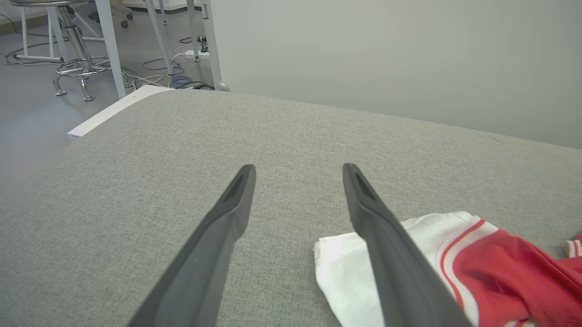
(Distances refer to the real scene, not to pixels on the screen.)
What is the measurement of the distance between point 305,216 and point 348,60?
1.552 ft

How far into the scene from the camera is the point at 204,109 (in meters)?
0.355

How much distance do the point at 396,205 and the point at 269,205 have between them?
12.9 cm

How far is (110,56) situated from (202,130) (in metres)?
0.882

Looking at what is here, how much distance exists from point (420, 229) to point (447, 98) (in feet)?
1.670

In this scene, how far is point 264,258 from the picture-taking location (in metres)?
0.182

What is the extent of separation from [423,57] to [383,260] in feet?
1.915

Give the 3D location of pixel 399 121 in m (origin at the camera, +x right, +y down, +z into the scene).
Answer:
(0.185, -0.058, 0.370)

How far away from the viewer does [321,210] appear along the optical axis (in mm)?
216

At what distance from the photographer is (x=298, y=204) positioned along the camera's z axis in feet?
0.723

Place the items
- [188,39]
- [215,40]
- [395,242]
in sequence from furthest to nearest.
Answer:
[188,39] → [215,40] → [395,242]

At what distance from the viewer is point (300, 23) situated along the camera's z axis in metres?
0.526

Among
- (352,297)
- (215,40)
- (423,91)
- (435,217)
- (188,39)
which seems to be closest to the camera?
(352,297)

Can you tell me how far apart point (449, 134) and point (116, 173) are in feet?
1.515

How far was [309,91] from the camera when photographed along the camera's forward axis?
0.636 meters

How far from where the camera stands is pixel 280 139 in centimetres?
29.8

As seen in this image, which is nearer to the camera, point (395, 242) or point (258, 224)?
point (395, 242)

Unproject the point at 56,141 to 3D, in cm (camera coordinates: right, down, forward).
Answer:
(-88.9, -5.7, 80.4)

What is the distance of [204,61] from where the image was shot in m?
1.500

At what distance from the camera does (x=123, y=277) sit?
166 mm

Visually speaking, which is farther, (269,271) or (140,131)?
(140,131)

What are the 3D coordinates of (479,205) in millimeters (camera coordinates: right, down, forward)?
(202, 52, 230)

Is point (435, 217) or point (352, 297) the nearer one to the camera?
point (352, 297)
